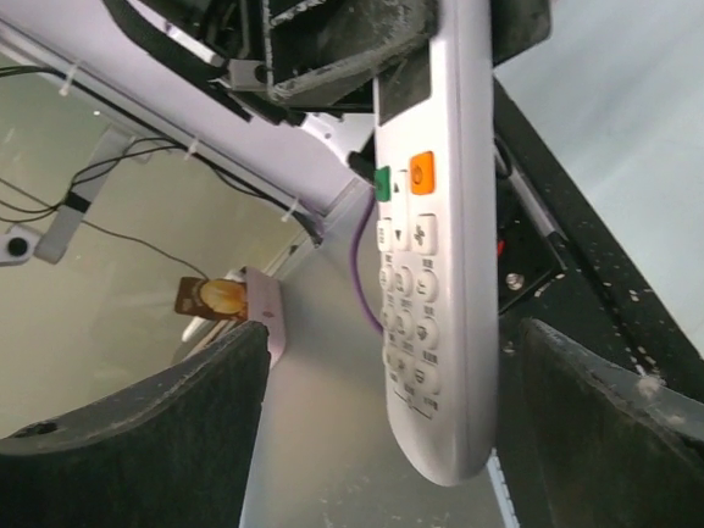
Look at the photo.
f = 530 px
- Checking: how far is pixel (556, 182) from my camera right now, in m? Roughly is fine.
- Pixel (556, 182) sits about 0.46 m away.
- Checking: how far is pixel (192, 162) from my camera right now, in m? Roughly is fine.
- Pixel (192, 162) sits about 0.77 m away.
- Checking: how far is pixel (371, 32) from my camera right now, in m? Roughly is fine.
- Pixel (371, 32) sits about 0.13 m away.
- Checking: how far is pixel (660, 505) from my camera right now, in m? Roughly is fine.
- Pixel (660, 505) sits about 0.06 m away.
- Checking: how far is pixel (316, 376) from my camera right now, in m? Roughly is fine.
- Pixel (316, 376) sits about 0.62 m away.
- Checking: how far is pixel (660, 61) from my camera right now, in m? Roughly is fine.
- Pixel (660, 61) sits about 0.41 m away.
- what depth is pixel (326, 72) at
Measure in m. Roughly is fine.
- About 0.14 m from the camera.
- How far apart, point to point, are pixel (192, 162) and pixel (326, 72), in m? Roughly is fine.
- Best guess: 0.67 m.
